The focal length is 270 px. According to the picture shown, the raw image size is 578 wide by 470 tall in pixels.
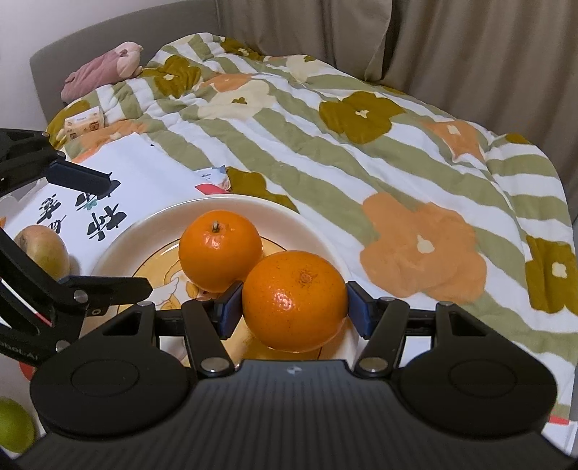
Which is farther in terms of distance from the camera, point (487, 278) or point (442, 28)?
point (442, 28)

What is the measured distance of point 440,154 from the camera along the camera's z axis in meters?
0.59

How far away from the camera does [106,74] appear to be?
2.505 feet

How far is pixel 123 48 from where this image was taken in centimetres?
76.2

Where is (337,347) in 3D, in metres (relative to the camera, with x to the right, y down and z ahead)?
(0.025, 0.071, 0.140)

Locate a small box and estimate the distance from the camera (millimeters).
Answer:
[85, 123], 675 millimeters

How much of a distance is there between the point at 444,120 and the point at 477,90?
22.3cm

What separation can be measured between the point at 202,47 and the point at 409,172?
3.659 ft

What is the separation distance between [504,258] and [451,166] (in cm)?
26.4

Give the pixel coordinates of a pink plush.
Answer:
(105, 69)

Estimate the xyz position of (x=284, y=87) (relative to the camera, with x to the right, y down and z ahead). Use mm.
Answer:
(-29, -476, 867)

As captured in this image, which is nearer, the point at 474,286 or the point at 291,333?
the point at 291,333

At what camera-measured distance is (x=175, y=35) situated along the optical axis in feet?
3.50

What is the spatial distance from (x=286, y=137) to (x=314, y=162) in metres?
0.13

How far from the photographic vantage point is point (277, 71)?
3.481ft

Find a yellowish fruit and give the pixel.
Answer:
[45,250]

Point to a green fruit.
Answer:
(13, 423)

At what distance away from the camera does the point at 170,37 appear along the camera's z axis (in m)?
1.05

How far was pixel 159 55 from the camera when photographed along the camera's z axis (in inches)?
38.63

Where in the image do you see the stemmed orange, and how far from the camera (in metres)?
(220, 251), 0.169 metres

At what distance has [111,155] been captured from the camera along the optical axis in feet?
1.09
